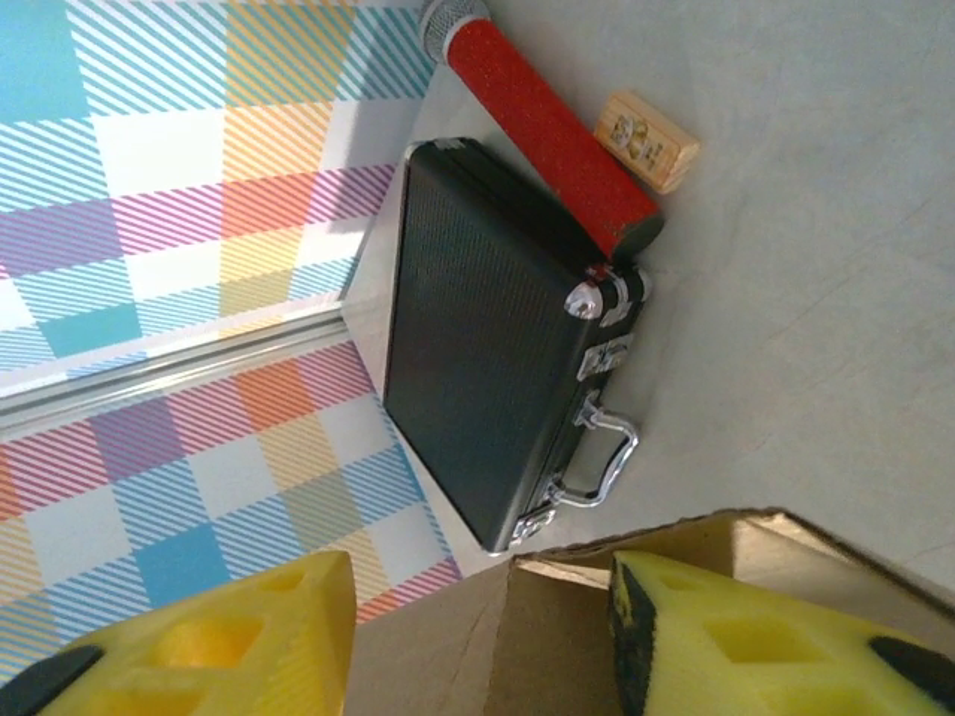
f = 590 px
Question: Before I do anything, I need to know how wide the small wooden block is.
[A] 3 cm
[B] 1 cm
[C] 6 cm
[D] 2 cm
Answer: A

Question: How far is the red cylinder seen at (546, 127) away from the small wooden block seen at (646, 139)?
[A] 22 cm
[B] 6 cm
[C] 42 cm
[D] 12 cm
Answer: B

Question: How much distance separates the camera from the small wooden block?
[A] 50 cm
[B] 32 cm
[C] 20 cm
[D] 79 cm
Answer: B

